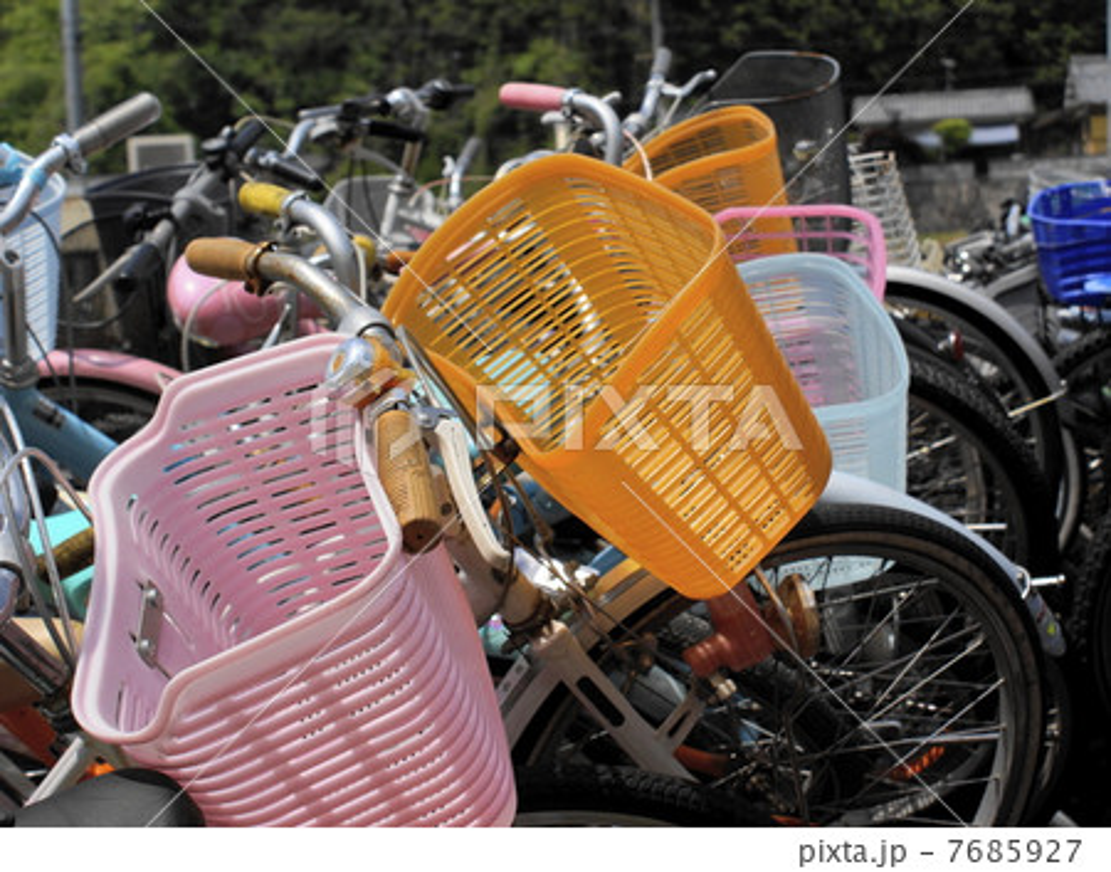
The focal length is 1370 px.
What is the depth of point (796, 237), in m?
2.721
